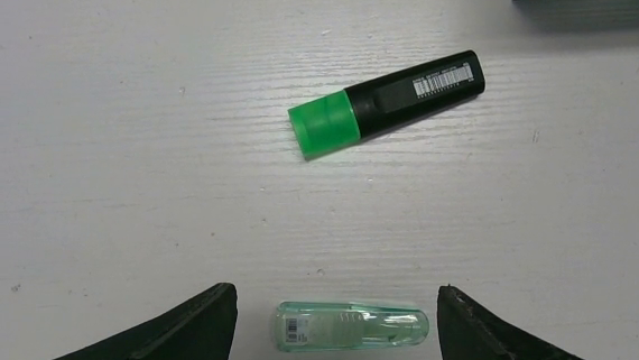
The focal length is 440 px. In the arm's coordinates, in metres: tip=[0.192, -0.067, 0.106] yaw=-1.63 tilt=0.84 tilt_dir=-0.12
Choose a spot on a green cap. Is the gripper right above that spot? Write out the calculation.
Green cap: at (325, 123)
Spot straight below the gripper: (329, 266)
Error right in the picture ≈ -0.003 m
Error up in the picture ≈ 0.076 m
Picture right, in the arm's axes = (cos(yaw), sin(yaw)) = (cos(-1.63), sin(-1.63)) = (-0.059, -0.998)
Picture up, in the arm's axes = (-sin(yaw), cos(yaw)) = (0.998, -0.059)
Move = error right × picture right + error up × picture up = -0.003 × (-0.059, -0.998) + 0.076 × (0.998, -0.059) = (0.076, -0.001) m
New position = tip + move = (0.192, -0.067) + (0.076, -0.001) = (0.268, -0.068) m
Distance to move = √(0.076² + (-0.001)²) = 0.076 m
Lined up (within 0.02 m)? 0.076 ≥ 0.02, so no
